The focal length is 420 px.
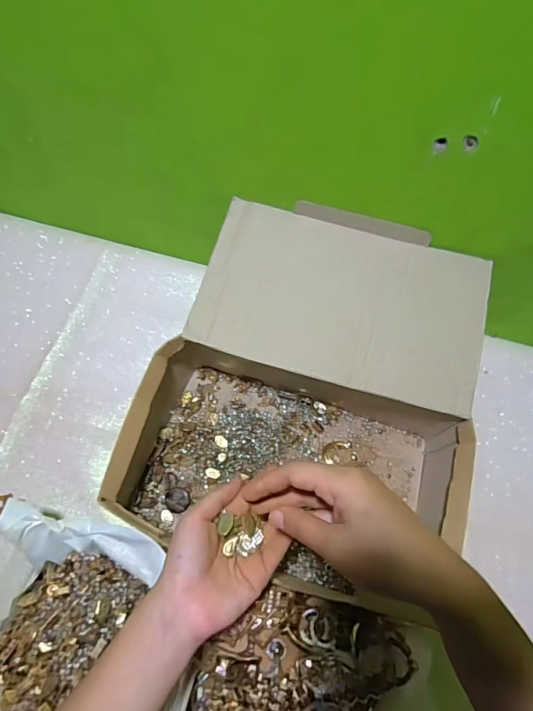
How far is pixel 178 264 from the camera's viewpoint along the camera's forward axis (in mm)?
628

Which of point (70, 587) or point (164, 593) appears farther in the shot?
point (70, 587)

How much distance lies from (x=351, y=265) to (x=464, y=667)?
0.375 meters

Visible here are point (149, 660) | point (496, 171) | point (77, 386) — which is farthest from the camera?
point (77, 386)

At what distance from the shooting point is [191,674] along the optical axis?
372mm

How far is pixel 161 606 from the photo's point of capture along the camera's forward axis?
0.968ft

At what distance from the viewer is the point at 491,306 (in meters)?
0.550

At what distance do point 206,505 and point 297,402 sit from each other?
226 mm

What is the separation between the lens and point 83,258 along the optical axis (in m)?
0.617

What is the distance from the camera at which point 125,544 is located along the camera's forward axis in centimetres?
39.0

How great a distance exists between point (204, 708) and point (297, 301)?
40.5 centimetres

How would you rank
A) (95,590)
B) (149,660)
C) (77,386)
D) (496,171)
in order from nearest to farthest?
1. (149,660)
2. (95,590)
3. (496,171)
4. (77,386)

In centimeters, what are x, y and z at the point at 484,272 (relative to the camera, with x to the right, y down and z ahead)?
(24.9, -9.5, 48.1)

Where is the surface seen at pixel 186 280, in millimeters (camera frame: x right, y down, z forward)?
(-117, -110, 614)

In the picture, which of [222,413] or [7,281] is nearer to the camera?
[222,413]

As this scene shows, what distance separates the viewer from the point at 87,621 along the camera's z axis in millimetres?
386

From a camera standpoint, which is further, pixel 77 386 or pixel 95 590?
pixel 77 386

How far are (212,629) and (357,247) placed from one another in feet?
1.312

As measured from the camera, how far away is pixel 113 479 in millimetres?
391

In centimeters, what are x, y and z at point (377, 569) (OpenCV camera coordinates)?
(6.1, 11.7, 23.1)

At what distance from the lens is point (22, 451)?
492 mm

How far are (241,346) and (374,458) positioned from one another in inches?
8.61

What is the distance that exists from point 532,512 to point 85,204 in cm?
69.5
